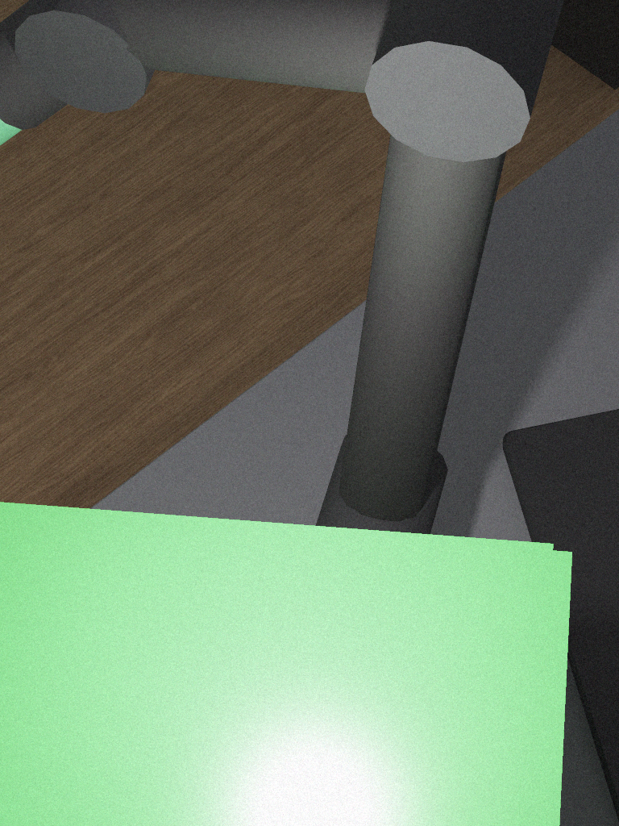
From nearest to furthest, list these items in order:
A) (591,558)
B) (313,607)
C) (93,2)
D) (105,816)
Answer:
(105,816)
(313,607)
(93,2)
(591,558)

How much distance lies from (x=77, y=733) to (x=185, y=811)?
0.182 feet

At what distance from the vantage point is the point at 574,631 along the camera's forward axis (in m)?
1.16

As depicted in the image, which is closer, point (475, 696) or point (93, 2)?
point (475, 696)

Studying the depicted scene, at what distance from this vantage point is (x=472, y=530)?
1215 mm

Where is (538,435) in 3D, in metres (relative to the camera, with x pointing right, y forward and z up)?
(0.159, 1.239, -0.015)

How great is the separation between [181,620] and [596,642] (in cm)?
48.0

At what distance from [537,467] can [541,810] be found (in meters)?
0.56

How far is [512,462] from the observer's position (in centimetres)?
122.9

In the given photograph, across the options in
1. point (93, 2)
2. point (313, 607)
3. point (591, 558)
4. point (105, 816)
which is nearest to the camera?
point (105, 816)

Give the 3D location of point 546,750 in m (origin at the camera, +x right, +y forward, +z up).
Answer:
(0.092, 0.695, -0.131)

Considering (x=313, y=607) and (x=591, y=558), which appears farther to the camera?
(x=591, y=558)

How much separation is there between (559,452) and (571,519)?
5.3 cm

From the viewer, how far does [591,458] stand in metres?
1.23

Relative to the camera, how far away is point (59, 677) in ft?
2.38

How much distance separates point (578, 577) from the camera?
117.6 centimetres

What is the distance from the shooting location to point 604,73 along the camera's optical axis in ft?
8.40

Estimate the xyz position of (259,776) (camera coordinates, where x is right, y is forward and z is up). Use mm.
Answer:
(-20, 697, -142)

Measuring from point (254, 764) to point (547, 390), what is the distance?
2.048ft

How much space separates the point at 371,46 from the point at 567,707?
566mm

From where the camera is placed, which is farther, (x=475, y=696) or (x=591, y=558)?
(x=591, y=558)

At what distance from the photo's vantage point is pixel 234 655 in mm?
727

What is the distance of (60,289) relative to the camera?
2.43 metres
